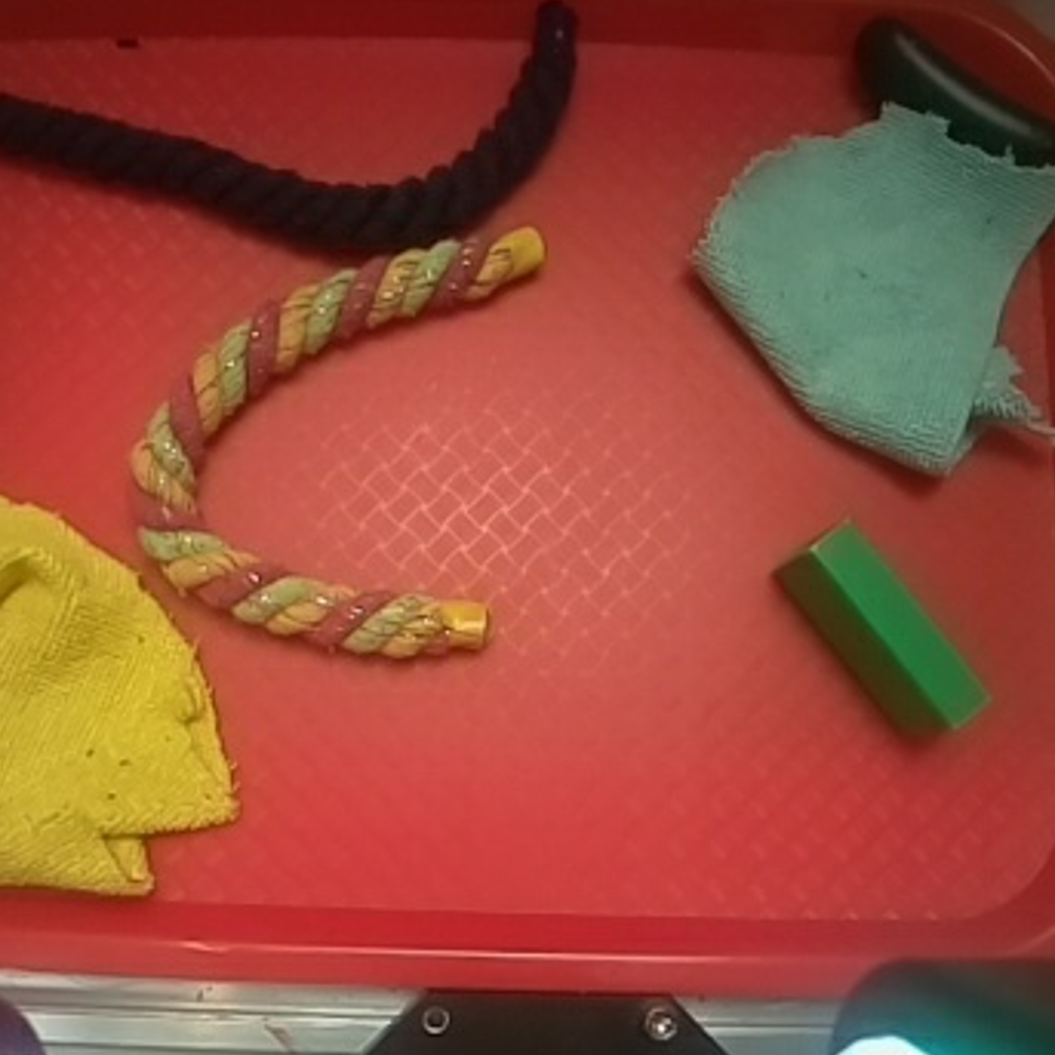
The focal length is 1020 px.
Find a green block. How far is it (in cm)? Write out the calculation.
Position in the image: (881, 629)
Opposite edges: (811, 546), (957, 728)
Apparent span = √((957 − 811)² + (728 − 546)²) = 233 px
Actual span ≈ 6.0 cm
Distance = focal length × actual span / apparent span = 1020 × 6.0 / 233 = 26.3 cm
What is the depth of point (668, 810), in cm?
28.3
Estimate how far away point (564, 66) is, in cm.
29.4
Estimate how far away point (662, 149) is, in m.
0.30
